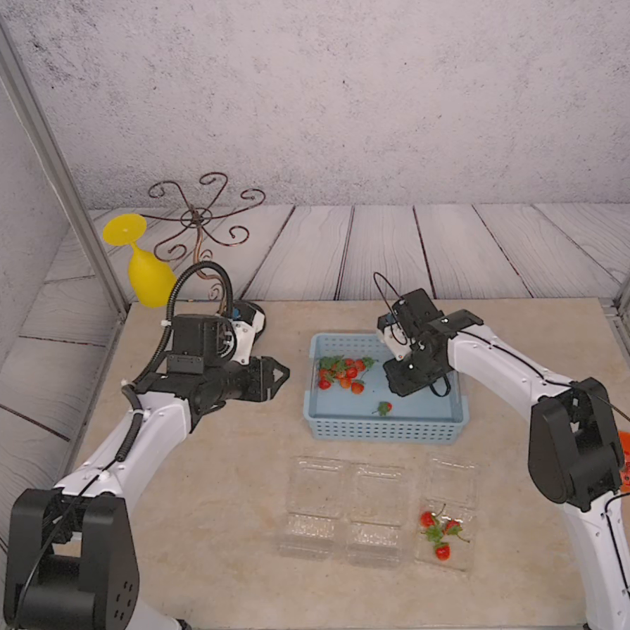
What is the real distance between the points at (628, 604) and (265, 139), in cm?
90.4
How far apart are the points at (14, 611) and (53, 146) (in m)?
0.81
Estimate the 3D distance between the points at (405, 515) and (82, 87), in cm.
90.5
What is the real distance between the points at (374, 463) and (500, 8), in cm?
77.1
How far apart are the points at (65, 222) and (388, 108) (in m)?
0.66
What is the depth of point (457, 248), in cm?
115.7
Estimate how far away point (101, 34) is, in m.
0.84
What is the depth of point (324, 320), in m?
1.23
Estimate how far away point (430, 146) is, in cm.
98.7
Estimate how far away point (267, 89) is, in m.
0.91
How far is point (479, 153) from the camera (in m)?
0.99
